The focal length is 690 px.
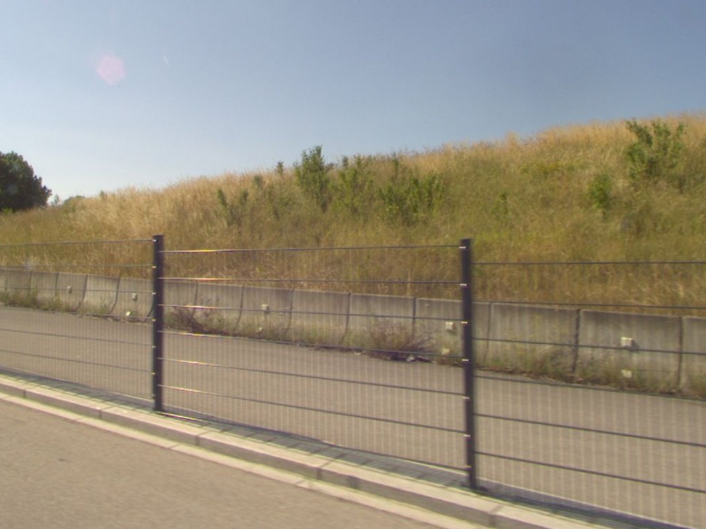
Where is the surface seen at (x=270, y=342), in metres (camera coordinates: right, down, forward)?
(-1.23, 1.10, 10.10)

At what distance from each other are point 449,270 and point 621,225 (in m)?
3.23

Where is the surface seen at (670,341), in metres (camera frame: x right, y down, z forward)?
(3.30, 0.77, 8.01)

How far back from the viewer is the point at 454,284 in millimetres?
13408

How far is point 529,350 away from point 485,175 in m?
10.9

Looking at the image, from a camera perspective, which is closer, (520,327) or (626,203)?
(520,327)

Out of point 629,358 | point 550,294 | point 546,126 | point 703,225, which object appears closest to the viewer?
point 629,358

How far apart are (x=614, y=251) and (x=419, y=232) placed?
4.57m

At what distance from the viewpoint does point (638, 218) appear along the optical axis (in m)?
14.2

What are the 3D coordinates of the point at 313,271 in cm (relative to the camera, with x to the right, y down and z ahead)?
(-90, 15, 1537)

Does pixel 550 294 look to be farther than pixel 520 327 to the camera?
Yes

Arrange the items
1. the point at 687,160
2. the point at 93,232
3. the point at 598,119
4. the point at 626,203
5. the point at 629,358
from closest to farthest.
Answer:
the point at 629,358 → the point at 626,203 → the point at 687,160 → the point at 93,232 → the point at 598,119

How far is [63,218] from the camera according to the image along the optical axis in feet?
84.8

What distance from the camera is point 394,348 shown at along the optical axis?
913 cm

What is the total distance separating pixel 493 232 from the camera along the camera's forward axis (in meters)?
15.4

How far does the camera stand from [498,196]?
17641 mm

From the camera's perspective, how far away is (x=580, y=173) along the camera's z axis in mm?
17701

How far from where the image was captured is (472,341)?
8.99 metres

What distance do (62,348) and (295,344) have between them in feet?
10.7

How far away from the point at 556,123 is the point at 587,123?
1.78m

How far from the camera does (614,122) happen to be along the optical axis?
21.3m

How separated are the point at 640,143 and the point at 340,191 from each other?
7.14 meters

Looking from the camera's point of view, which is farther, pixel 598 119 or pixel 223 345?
pixel 598 119
